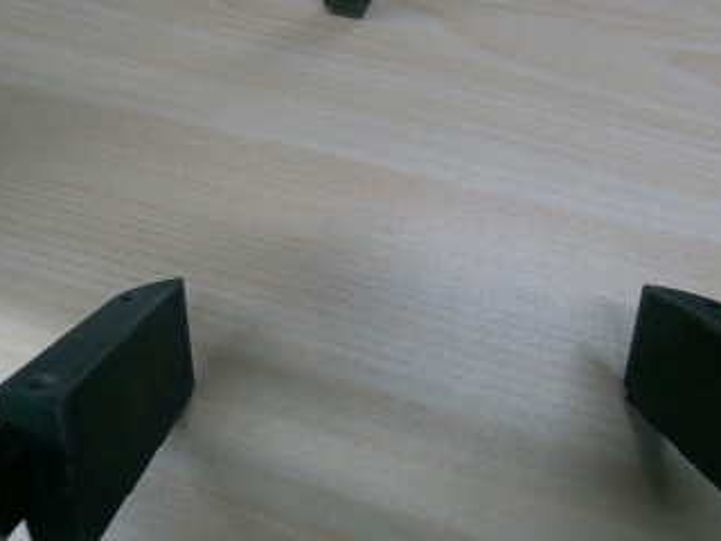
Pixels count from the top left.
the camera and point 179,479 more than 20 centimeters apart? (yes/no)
No.
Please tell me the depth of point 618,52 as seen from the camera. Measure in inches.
7.6
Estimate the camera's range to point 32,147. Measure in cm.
16.8
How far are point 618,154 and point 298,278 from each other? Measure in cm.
11.9
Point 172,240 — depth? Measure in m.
0.150
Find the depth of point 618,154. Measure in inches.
6.7
